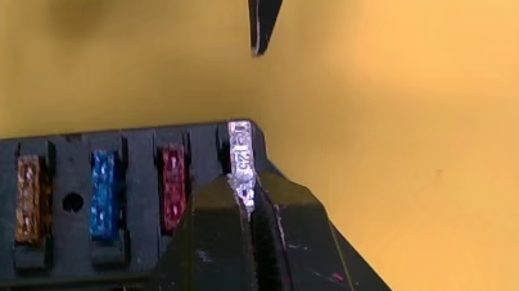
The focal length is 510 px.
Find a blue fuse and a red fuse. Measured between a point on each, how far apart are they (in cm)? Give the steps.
Blue fuse: at (105, 174), depth: about 10.9 cm
Red fuse: at (175, 196), depth: about 10.8 cm
Gap across the image: about 1.6 cm
Depth gap = 10.9 - 10.8 = 0.1 cm
Distance = sqrt(gap across the image^2 + depth gap^2) = sqrt(1.6^2 + 0.1^2) = 1.6 cm
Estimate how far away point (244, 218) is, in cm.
7.5
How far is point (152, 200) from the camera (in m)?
0.112
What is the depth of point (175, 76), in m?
0.152
